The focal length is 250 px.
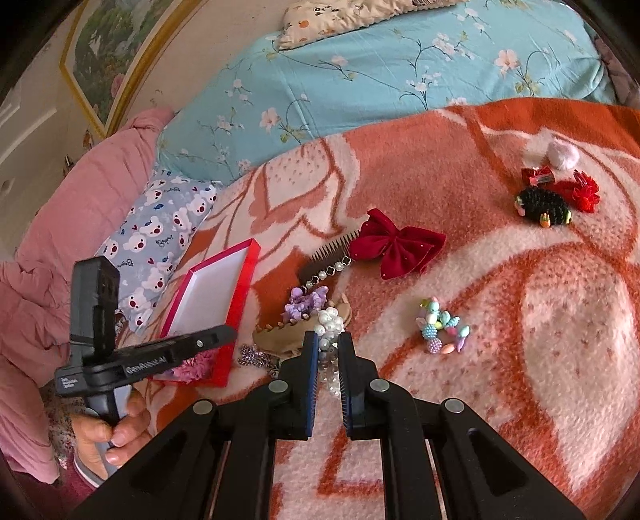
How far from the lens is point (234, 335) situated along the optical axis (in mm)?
220

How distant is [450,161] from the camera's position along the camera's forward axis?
0.322 metres

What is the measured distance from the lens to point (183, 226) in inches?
26.35

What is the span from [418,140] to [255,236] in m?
0.387

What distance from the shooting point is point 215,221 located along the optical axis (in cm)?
67.8

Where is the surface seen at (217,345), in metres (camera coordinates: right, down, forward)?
(-0.097, 0.064, 0.201)

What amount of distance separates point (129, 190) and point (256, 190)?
19.62 inches

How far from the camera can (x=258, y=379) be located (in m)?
0.289

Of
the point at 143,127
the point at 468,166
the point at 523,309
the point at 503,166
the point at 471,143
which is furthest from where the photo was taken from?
the point at 143,127

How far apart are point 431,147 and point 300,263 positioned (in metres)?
0.312

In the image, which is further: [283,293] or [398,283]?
[283,293]

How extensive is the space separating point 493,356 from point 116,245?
2.754 ft

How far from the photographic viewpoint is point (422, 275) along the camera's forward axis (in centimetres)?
24.5

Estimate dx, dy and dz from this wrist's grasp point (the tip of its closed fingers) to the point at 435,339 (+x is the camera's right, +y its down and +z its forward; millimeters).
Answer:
(89, 16, 55)

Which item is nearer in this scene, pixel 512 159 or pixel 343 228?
pixel 512 159

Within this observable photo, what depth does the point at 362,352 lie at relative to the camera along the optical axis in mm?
222

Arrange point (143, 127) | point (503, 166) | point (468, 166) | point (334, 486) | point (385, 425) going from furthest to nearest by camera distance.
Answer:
point (143, 127), point (468, 166), point (503, 166), point (334, 486), point (385, 425)

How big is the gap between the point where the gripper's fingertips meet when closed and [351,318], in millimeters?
137

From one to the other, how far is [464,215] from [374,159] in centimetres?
25.4

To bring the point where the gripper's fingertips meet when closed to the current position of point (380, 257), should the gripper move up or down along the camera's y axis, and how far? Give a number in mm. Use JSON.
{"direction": "up", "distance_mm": 58}

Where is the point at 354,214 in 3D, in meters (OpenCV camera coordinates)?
(0.050, -0.101, 0.406)

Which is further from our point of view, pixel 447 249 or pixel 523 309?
pixel 447 249

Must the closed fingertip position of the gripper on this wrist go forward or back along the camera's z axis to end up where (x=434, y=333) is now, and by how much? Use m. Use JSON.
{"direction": "forward", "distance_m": 0.060}

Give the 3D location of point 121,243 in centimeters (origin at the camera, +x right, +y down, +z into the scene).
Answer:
(-59.1, -9.2, 53.2)

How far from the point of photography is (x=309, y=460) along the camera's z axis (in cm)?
16.2

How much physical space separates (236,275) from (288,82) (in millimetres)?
446

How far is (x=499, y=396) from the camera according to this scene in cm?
12.3
